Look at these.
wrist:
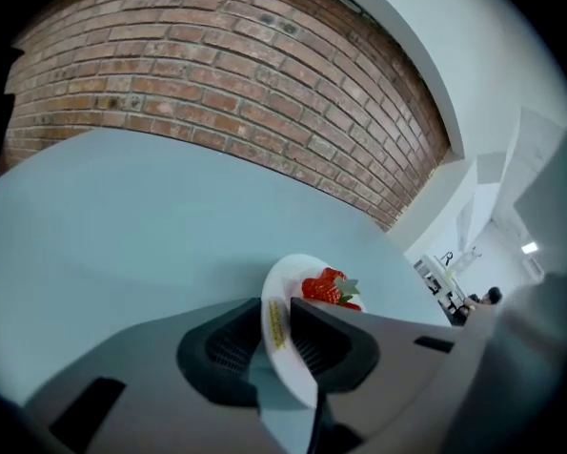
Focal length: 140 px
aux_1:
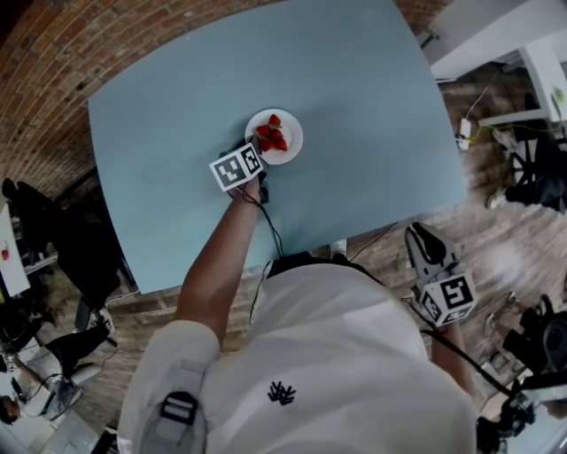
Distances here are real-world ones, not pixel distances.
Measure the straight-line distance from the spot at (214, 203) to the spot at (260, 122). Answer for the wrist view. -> around 33.4 centimeters
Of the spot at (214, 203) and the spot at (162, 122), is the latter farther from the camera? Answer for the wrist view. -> yes
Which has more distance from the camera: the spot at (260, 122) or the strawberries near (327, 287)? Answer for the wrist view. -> the spot at (260, 122)
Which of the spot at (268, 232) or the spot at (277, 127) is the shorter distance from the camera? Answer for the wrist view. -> the spot at (268, 232)
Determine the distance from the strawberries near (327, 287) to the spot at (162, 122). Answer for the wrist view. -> around 56.6 centimeters
